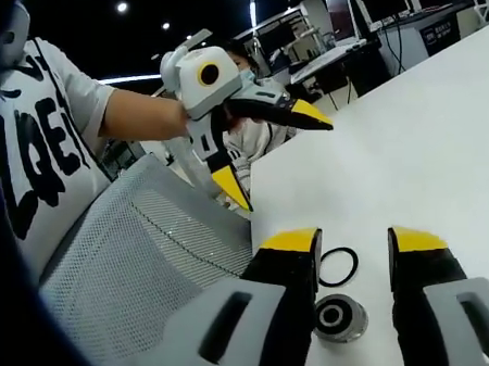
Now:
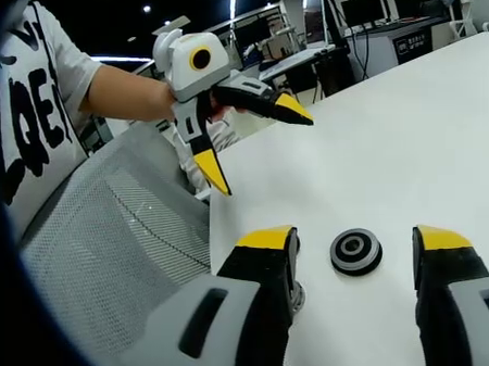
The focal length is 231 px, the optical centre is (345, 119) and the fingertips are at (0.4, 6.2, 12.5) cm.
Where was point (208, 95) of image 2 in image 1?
[222, 108]
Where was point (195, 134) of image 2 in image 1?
[211, 151]
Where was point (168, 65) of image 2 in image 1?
[177, 84]
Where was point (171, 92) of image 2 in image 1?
[184, 111]
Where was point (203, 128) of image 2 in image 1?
[220, 144]
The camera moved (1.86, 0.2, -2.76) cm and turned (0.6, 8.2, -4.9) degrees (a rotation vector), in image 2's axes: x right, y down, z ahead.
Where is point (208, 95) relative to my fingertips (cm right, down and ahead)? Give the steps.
In image 1: (222, 108)
Lens distortion: too large to triangulate
Estimated depth ~ 25.1 cm
Right of the camera ~ -17.3 cm
Down from the camera ~ -3.1 cm
From the fingertips = (right, down, depth) - fingertips = (-17.3, -3.1, 25.1) - (0.4, 6.2, 12.5) = (-17.7, -9.3, 12.6) cm
Would closing now pinch that exact spot? no
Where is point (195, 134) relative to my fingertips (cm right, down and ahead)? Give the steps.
In image 1: (211, 151)
Lens distortion: too large to triangulate
Estimated depth ~ 19.7 cm
Right of the camera ~ -15.3 cm
Down from the camera ~ 1.5 cm
From the fingertips = (right, down, depth) - fingertips = (-15.3, 1.5, 19.7) - (0.4, 6.2, 12.5) = (-15.7, -4.7, 7.2) cm
Would closing now pinch that exact spot? no
